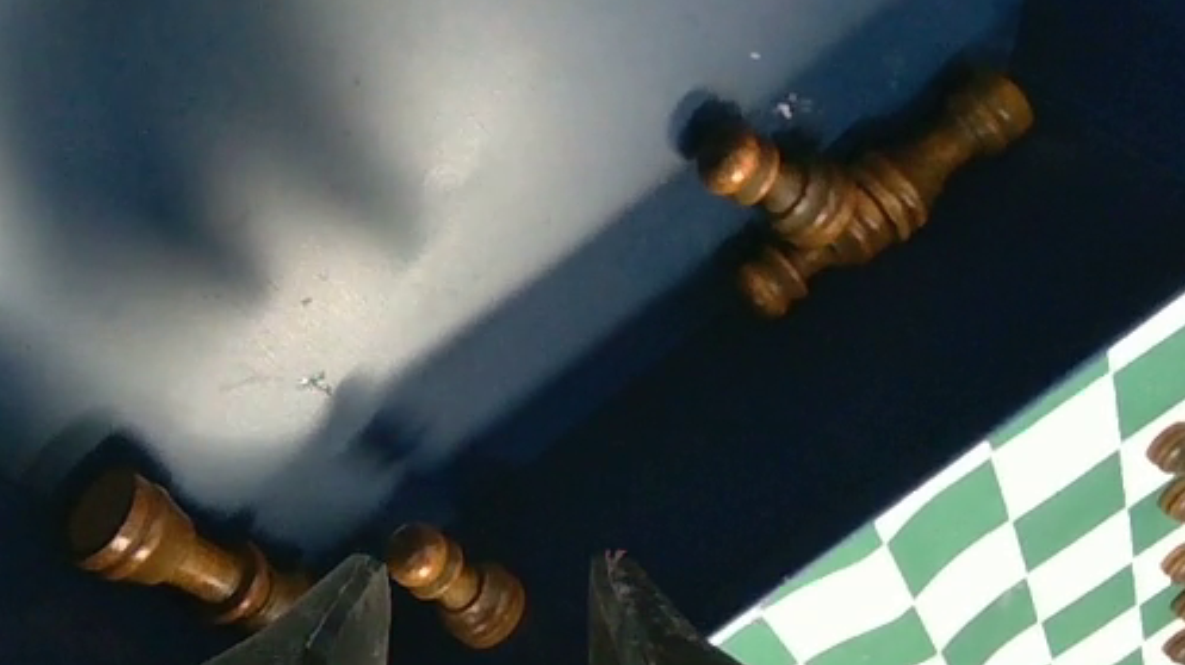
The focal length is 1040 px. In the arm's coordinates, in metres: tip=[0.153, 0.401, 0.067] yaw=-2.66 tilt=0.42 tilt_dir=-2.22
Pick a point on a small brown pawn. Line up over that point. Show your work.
Small brown pawn: pixel (478, 594)
Going straight down, the gripper lands at: (386, 388)
Offset right in the picture ~ 0.005 m
Offset up in the picture ~ -0.029 m
Picture right, in the arm's axes = (cos(yaw), sin(yaw)) = (cos(-2.66), sin(-2.66)) = (-0.886, -0.463)
Picture up, in the arm's axes = (-sin(yaw), cos(yaw)) = (0.463, -0.886)
Move = offset right * picture right + offset up * picture up = 0.005 * (-0.886, -0.463) + (-0.029) * (0.463, -0.886) = (-0.018, 0.023) m
Target = tip + move = (0.153, 0.401) + (-0.018, 0.023) = (0.135, 0.424) m
Length of the move = sqrt((-0.018)**2 + 0.023**2) = 0.029 m
Lined up already (within 0.02 m)? 0.029 >= 0.02, so no
